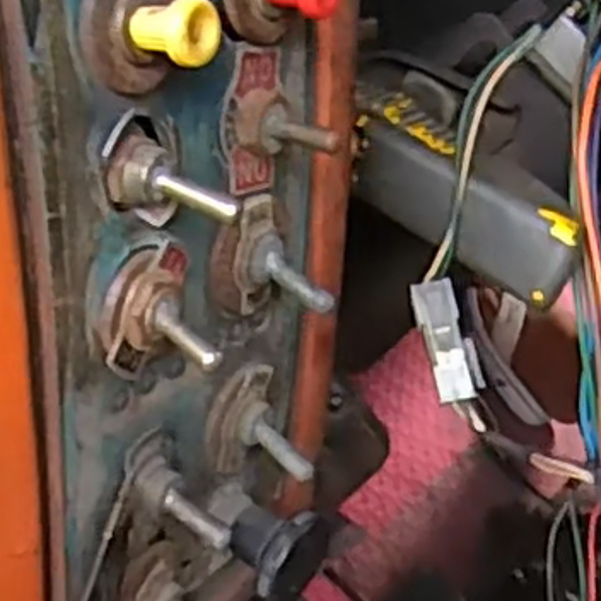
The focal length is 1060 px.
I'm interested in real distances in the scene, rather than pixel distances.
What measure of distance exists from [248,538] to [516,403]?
913 mm

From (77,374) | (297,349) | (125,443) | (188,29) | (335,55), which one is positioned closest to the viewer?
(188,29)

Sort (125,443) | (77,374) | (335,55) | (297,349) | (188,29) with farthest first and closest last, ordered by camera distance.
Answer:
(297,349)
(335,55)
(125,443)
(77,374)
(188,29)

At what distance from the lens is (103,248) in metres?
0.211

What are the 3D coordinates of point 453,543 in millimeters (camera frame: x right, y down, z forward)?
(146, 232, 1023)

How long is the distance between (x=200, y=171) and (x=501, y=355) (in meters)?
0.954

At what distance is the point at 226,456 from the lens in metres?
0.279

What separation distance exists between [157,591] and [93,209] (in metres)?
0.109

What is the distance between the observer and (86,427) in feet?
0.734

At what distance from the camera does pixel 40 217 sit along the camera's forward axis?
195 mm

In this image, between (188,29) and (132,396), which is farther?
(132,396)

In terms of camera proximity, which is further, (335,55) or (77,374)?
(335,55)

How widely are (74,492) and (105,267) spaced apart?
50 mm

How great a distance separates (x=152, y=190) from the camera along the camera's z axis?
21.0 centimetres

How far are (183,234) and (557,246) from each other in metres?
0.118

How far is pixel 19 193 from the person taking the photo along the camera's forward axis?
0.629 ft

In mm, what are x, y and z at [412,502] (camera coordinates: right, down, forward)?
(106, 191, 1011)

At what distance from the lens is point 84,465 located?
0.226 meters

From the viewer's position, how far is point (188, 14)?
0.189m

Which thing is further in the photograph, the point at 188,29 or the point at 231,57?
the point at 231,57

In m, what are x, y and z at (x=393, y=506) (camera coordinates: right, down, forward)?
(0.086, 0.190, 0.992)

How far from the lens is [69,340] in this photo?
0.210 meters

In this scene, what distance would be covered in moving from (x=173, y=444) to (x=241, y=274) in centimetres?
4.5
